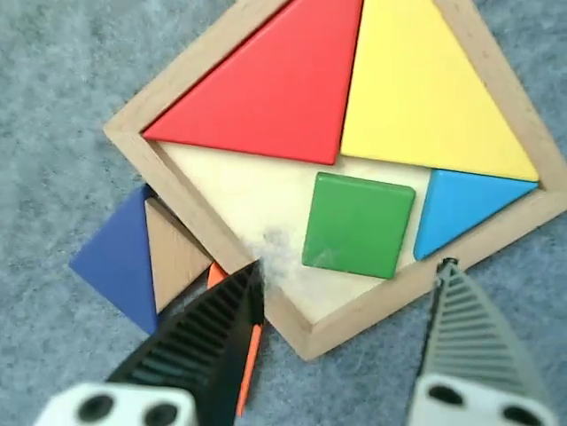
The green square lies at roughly 15 cm from the camera.
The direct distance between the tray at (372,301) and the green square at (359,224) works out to 3 cm.
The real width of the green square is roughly 4 cm.
